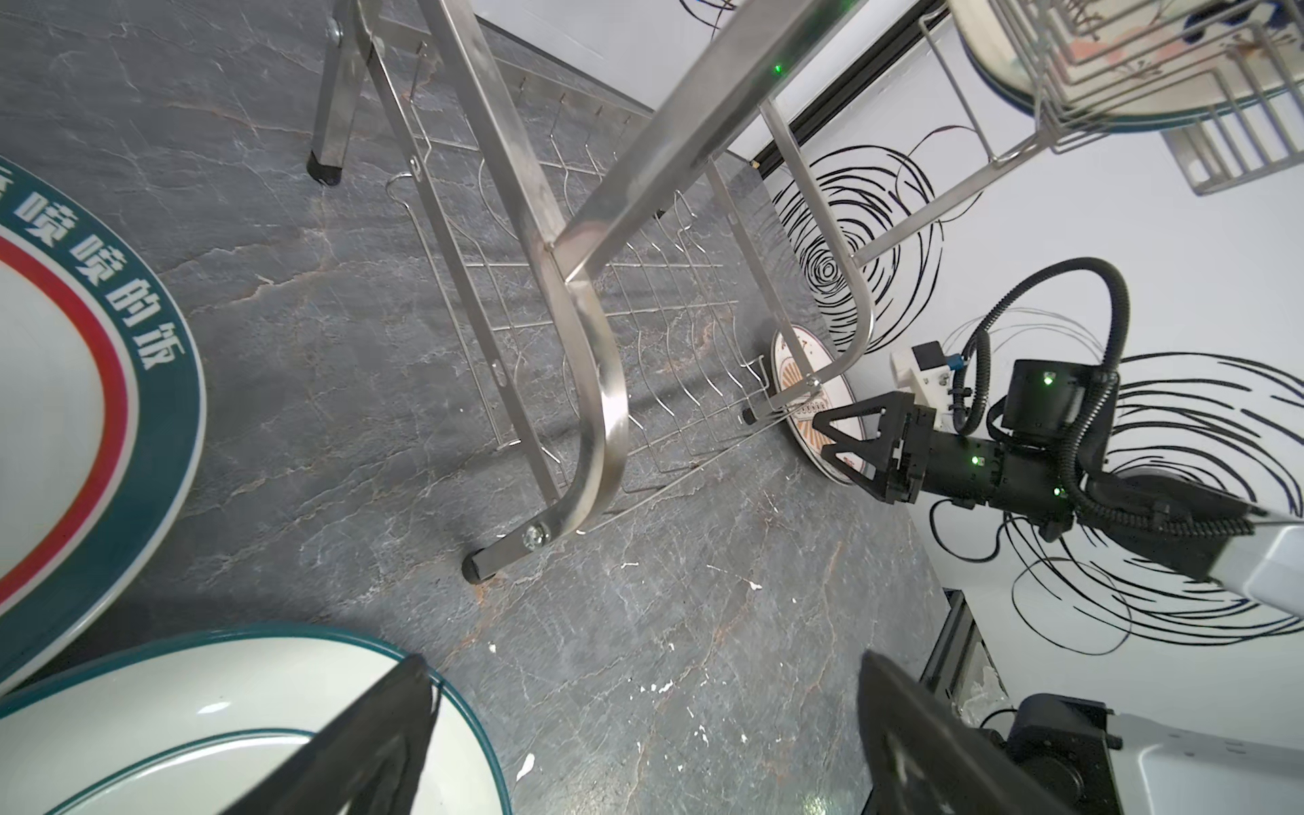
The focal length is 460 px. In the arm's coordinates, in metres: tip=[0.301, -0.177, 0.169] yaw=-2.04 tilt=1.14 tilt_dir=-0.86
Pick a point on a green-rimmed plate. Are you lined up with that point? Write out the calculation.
Green-rimmed plate: pixel (115, 310)
Spot straight below the gripper: (405, 693)
Error right in the image ≈ -0.137 m
Error up in the image ≈ 0.117 m
Image right, in the arm's axes = (cos(yaw), sin(yaw)) = (cos(-2.04), sin(-2.04)) = (-0.452, -0.892)
Image up, in the arm's axes = (-sin(yaw), cos(yaw)) = (0.892, -0.452)
Move = error right * image right + error up * image up = -0.137 * (-0.452, -0.892) + 0.117 * (0.892, -0.452) = (0.166, 0.069) m
Target = tip + move = (0.301, -0.177) + (0.166, 0.069) = (0.467, -0.108) m
Length of the move = sqrt(0.166^2 + 0.069^2) = 0.180 m
Lined up (within 0.02 m)? 0.180 >= 0.02, so no
